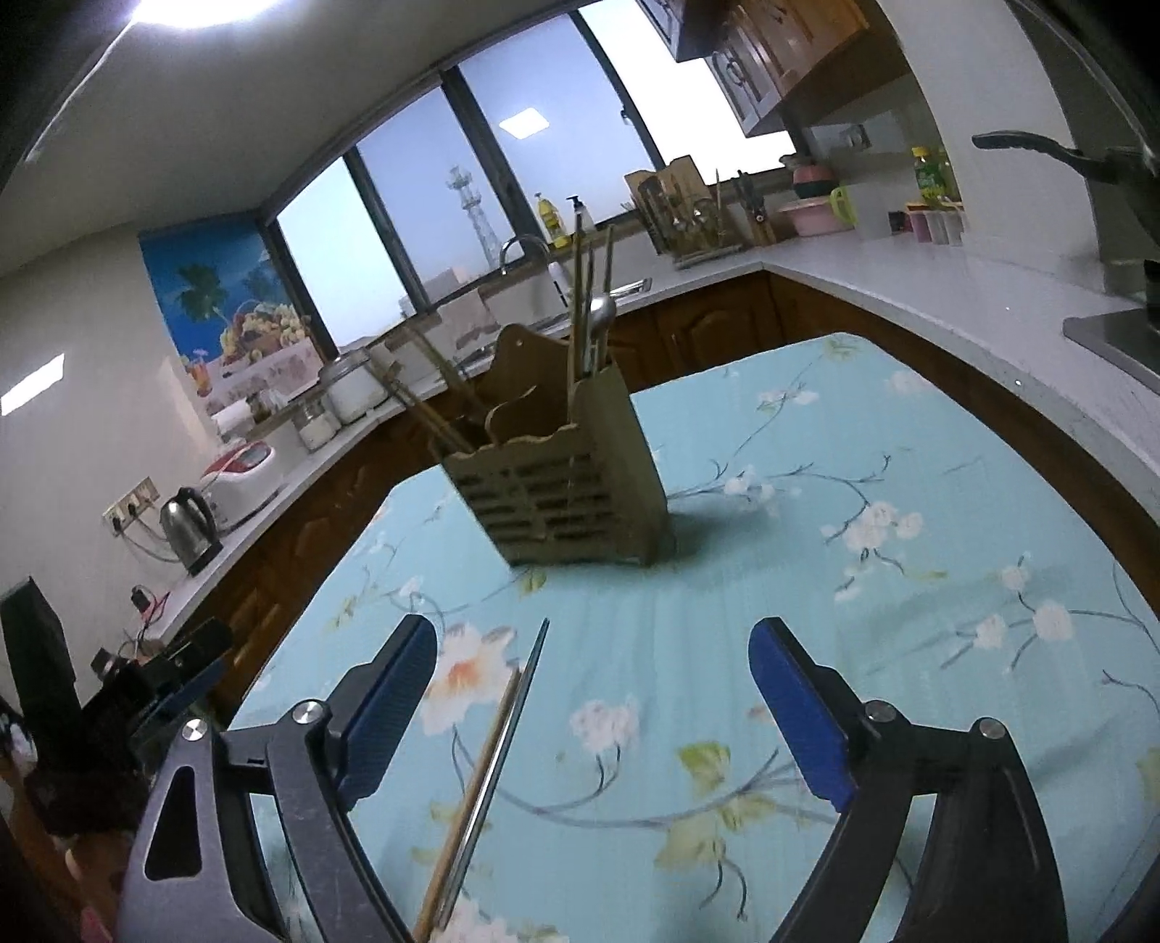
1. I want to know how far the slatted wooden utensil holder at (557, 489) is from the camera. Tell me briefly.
The depth of the slatted wooden utensil holder at (557, 489) is 12.3 in.
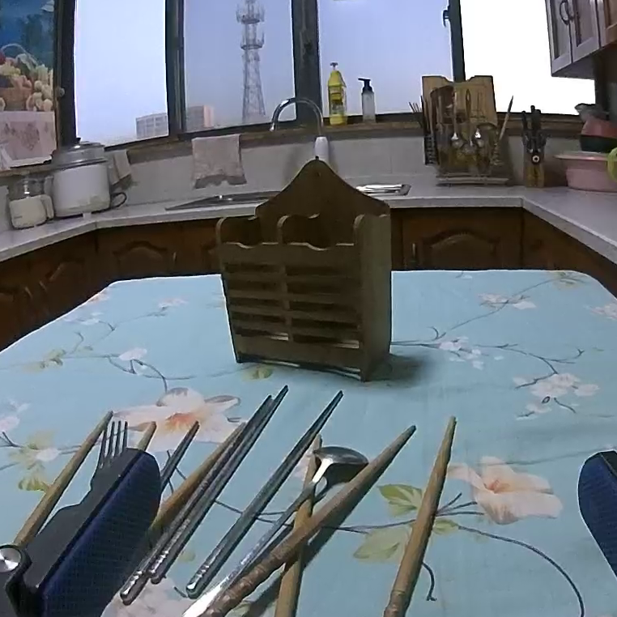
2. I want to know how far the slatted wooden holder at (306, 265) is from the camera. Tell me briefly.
The depth of the slatted wooden holder at (306, 265) is 16.4 in.
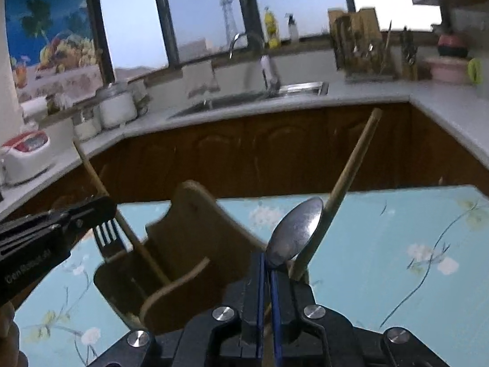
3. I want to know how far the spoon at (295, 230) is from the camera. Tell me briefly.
The depth of the spoon at (295, 230) is 4.3 in.
